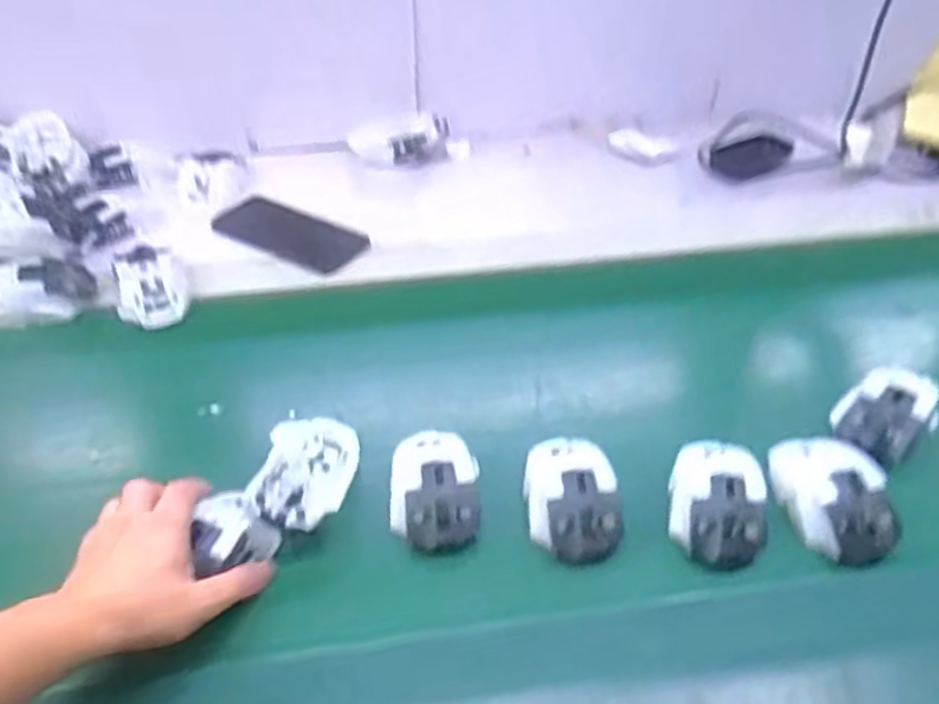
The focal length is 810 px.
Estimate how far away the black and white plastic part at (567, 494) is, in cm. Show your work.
Edge pixels: (573, 438), (573, 565)
True span across the line of sight ≈ 9.6 cm
Span in the image = 565 − 438 = 127 px
Distance = focal length × true span / span in the image = 810 × 9.6 / 127 = 61.2 cm
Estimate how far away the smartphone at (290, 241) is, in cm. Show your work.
Edge pixels: (224, 210), (355, 260)
True span across the line of sight ≈ 14.5 cm
Span in the image = √((355 − 224)² + (260 − 210)²) = 140 px
Distance = focal length × true span / span in the image = 810 × 14.5 / 140 = 83.9 cm
